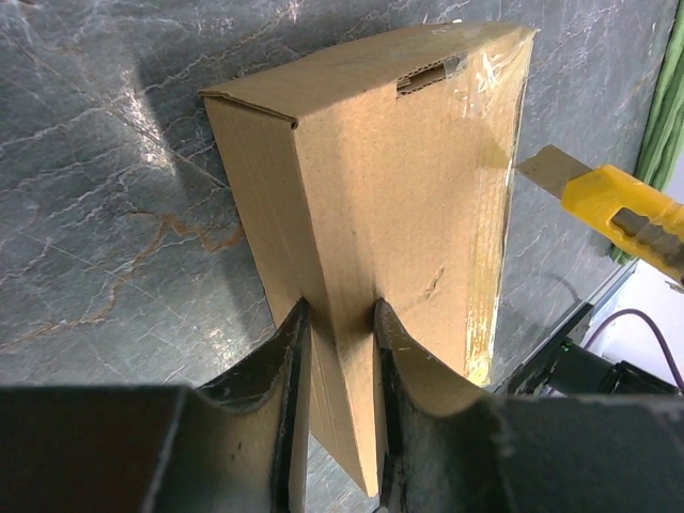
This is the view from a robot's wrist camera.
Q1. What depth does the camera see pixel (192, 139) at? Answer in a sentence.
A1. The estimated depth of pixel (192, 139) from the camera is 127 mm.

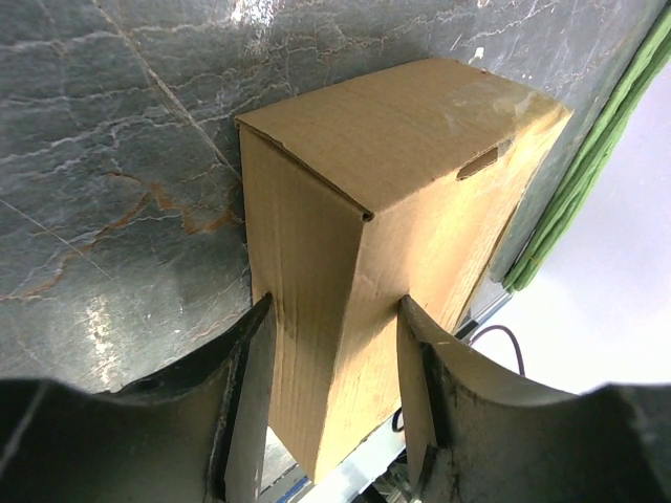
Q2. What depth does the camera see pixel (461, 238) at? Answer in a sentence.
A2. The estimated depth of pixel (461, 238) from the camera is 136 mm.

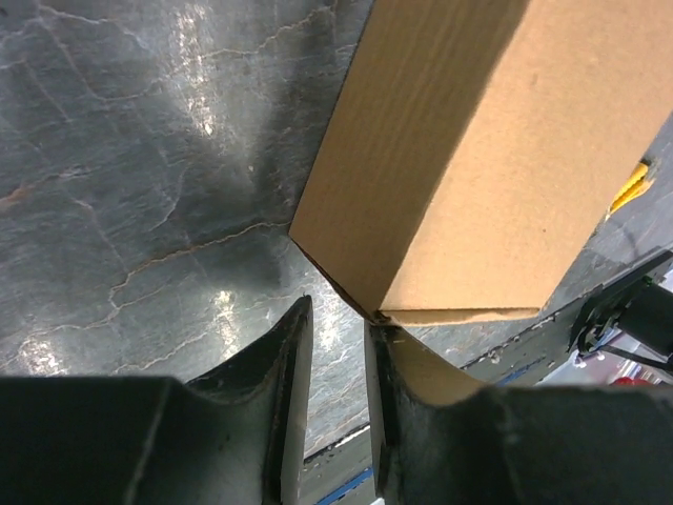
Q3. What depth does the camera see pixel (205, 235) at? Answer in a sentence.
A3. The estimated depth of pixel (205, 235) from the camera is 122 mm.

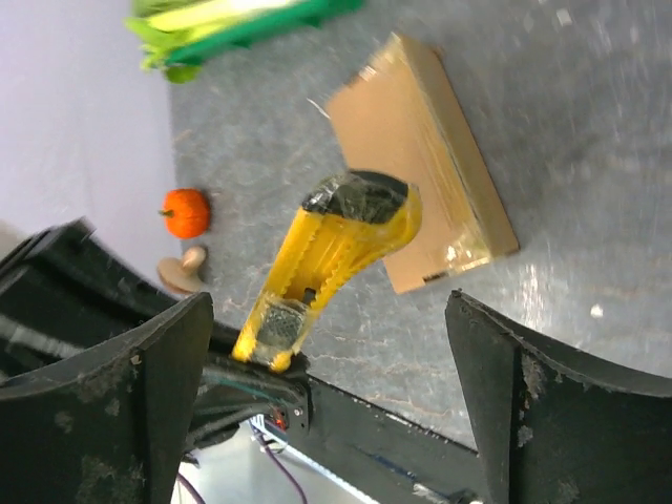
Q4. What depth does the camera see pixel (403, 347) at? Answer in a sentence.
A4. The estimated depth of pixel (403, 347) from the camera is 413 mm.

